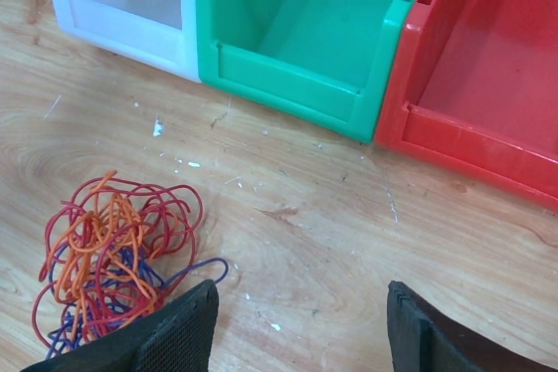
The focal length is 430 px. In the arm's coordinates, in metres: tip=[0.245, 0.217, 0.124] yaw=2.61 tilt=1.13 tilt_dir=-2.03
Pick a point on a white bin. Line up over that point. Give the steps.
White bin: at (140, 29)
Spot straight below the gripper: (339, 316)
Offset right in the picture ≈ -0.123 m
Offset up in the picture ≈ 0.181 m
Picture right, in the arm's axes = (cos(yaw), sin(yaw)) = (cos(2.61), sin(2.61)) = (-0.862, 0.507)
Picture up, in the arm's axes = (-sin(yaw), cos(yaw)) = (-0.507, -0.862)
Move = offset right × picture right + offset up × picture up = -0.123 × (-0.862, 0.507) + 0.181 × (-0.507, -0.862) = (0.014, -0.218) m
Target = tip + move = (0.245, 0.217) + (0.014, -0.218) = (0.259, -0.001) m
Distance to move = √(0.014² + (-0.218)²) = 0.218 m
Lined up to begin with (within 0.02 m)? 0.218 ≥ 0.02, so no
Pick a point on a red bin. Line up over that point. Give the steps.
Red bin: at (533, 93)
Spot straight below the gripper: (339, 316)
Offset right in the picture ≈ 0.125 m
Offset up in the picture ≈ 0.135 m
Picture right, in the arm's axes = (cos(yaw), sin(yaw)) = (cos(2.61), sin(2.61)) = (-0.862, 0.507)
Picture up, in the arm's axes = (-sin(yaw), cos(yaw)) = (-0.507, -0.862)
Move = offset right × picture right + offset up × picture up = 0.125 × (-0.862, 0.507) + 0.135 × (-0.507, -0.862) = (-0.176, -0.053) m
Target = tip + move = (0.245, 0.217) + (-0.176, -0.053) = (0.069, 0.164) m
Distance to move = √((-0.176)² + (-0.053)²) = 0.184 m
Lined up to begin with (within 0.02 m)? 0.184 ≥ 0.02, so no
